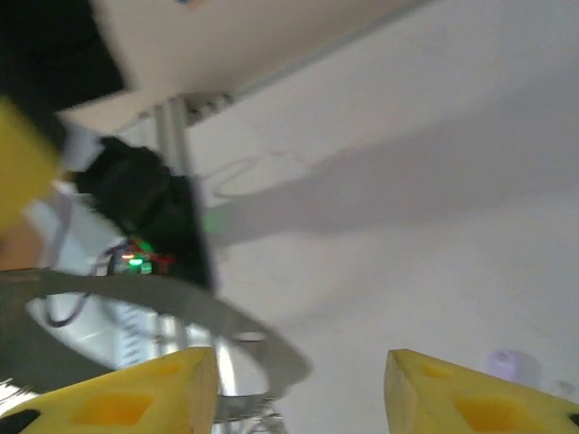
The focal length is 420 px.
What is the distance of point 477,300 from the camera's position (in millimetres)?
352

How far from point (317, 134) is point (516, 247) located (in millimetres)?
279

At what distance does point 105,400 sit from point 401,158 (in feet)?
1.443

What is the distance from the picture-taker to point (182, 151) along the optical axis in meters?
0.628

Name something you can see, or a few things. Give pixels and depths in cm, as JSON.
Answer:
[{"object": "desk", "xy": [436, 176], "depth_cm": 44.0}, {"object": "lilac key", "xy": [505, 364], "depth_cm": 31.4}]

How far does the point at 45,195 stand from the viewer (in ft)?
0.414

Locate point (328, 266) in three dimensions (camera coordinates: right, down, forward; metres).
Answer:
(0.040, 0.051, 0.424)

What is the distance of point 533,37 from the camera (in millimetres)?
504

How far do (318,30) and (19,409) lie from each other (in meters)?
0.745

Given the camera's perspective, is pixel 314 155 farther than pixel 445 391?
Yes

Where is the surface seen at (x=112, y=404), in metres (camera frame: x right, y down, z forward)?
(-0.031, 0.033, 0.073)

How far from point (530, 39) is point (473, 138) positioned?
17.1 cm

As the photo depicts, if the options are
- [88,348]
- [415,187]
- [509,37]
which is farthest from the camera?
[509,37]

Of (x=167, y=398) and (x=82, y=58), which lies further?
(x=82, y=58)

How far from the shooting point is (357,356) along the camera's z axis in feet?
1.190

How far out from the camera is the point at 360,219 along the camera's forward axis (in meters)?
0.444

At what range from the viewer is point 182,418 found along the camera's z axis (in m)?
0.070

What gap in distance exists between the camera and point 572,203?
0.370 m
